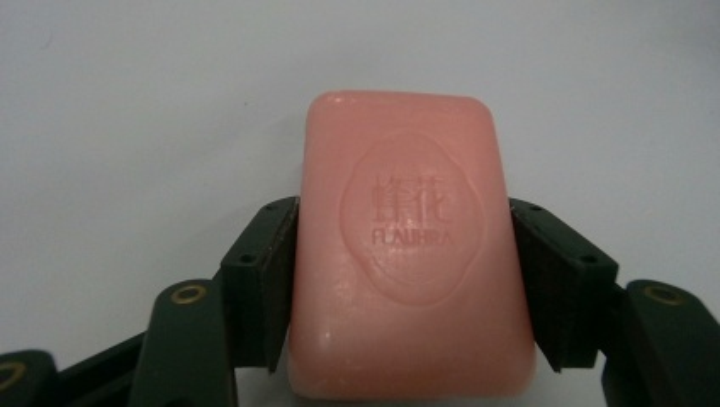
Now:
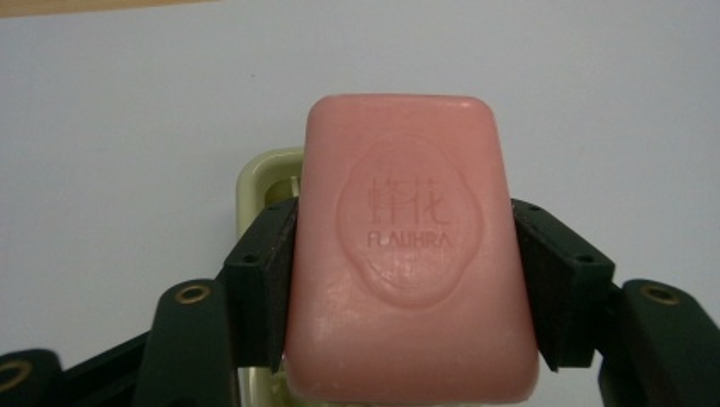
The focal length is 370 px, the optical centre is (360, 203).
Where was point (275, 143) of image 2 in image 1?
out of view
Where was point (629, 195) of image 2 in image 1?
[112, 101]
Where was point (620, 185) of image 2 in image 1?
[103, 89]
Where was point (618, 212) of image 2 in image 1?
[82, 134]
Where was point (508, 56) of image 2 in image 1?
out of view
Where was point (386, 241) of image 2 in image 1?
moved
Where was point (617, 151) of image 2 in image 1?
[117, 36]
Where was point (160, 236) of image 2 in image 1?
out of view
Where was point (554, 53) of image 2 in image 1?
out of view
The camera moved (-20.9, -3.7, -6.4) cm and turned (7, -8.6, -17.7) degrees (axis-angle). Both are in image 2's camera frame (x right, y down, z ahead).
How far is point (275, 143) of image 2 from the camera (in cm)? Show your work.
Match in image 1: out of view, so can't triangulate
Estimated depth ≈ 21.2 cm
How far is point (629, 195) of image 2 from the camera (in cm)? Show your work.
Match in image 1: (112, 101)
Lens distortion: small
With the camera's turn undone = (112, 101) rotated by (-7, 8.6, 17.7) degrees = (222, 99)
Shift in x = 222 - 629 = -407 px
Pixels from centre = 222 - 360 = -138 px
Depth = (focal length × move right - pixels from centre × move ahead) / shift = (370 × (-20.9) - (-138) × (-6.4)) / (-407) = (-7733 - 883.2) / (-407) = -8616.2 / (-407) = 21.2 cm
